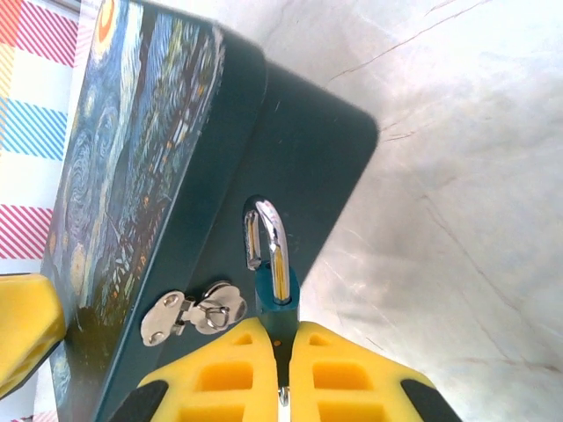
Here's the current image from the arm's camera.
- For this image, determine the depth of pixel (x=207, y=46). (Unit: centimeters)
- 8.3 cm
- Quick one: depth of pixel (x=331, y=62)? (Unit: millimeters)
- 155 mm
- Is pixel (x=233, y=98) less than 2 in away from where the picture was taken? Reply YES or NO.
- NO
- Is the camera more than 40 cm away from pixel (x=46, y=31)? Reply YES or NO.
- YES
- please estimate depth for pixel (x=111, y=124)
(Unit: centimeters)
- 13.5 cm
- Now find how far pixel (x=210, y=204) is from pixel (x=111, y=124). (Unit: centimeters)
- 6.8 cm
